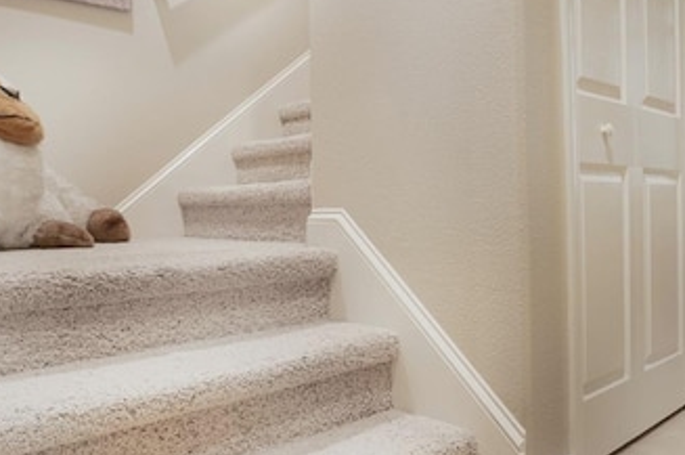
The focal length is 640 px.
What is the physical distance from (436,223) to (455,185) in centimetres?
10

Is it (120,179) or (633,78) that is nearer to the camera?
(633,78)

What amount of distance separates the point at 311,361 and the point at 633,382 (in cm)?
95

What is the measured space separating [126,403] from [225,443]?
8.9 inches

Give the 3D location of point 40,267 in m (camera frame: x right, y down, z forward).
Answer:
(-0.59, 0.08, 1.40)

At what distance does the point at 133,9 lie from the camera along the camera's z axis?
7.92 feet

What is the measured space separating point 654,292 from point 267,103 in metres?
1.75

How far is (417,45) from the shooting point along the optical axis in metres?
1.45

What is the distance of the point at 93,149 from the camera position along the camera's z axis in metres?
2.33

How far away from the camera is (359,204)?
1621 mm

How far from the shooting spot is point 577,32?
4.65 feet

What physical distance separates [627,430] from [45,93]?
2083mm

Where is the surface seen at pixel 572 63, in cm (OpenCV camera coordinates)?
(52, -37, 136)

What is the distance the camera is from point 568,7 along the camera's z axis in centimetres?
135

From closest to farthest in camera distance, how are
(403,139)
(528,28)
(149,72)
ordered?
(528,28), (403,139), (149,72)

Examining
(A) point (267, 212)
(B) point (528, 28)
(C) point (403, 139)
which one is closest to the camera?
(B) point (528, 28)

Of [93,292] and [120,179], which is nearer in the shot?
[93,292]

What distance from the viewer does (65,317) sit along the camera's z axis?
1339 mm

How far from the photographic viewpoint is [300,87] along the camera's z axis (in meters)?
2.87

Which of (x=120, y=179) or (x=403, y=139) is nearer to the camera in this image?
(x=403, y=139)

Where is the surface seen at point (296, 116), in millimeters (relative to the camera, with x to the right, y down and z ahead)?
(-175, -460, 2672)

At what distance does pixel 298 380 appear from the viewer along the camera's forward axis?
4.33 ft

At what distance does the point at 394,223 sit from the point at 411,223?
0.19ft
